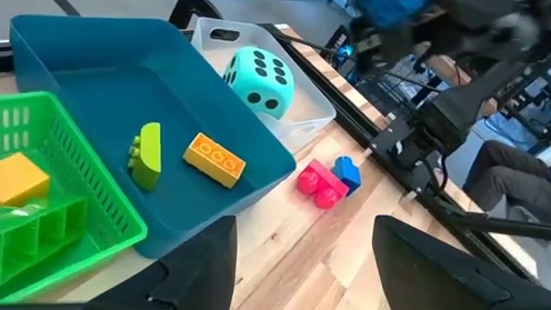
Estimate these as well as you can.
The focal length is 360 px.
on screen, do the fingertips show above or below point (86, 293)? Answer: The fingertips appear above point (86, 293) in the photo.
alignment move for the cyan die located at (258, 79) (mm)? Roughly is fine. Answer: Go 36 millimetres to the left and 8 millimetres up.
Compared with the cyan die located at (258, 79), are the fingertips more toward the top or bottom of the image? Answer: The fingertips are closer to the bottom edge than the cyan die located at (258, 79).
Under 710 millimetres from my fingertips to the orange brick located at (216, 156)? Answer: Yes
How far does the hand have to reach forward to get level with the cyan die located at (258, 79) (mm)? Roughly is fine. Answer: Looks like 358 millimetres.
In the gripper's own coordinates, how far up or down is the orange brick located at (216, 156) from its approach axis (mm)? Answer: For the arm to point straight at the orange brick located at (216, 156), its up/down shift in the tool frame is 70 millimetres down.
